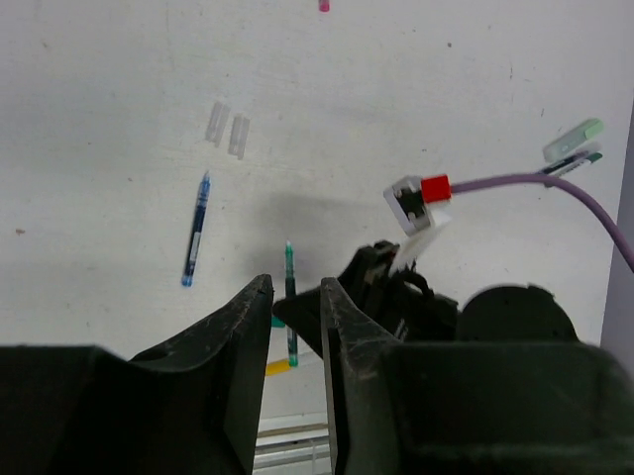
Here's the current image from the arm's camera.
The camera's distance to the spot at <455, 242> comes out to twenty-one inches.
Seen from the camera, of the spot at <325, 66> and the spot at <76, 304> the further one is the spot at <325, 66>.
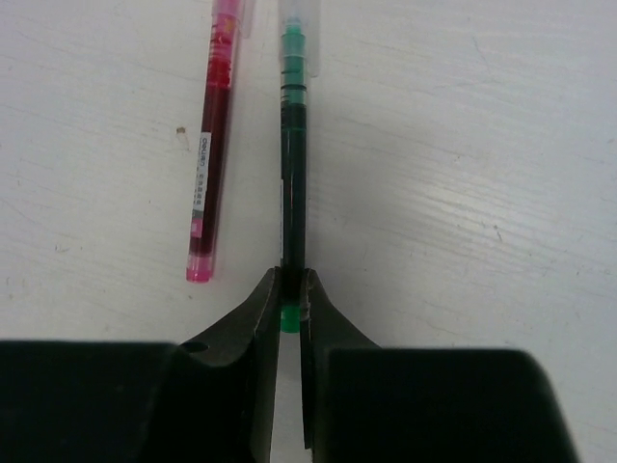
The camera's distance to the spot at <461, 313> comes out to six inches.
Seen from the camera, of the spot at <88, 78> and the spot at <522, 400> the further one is the spot at <88, 78>.
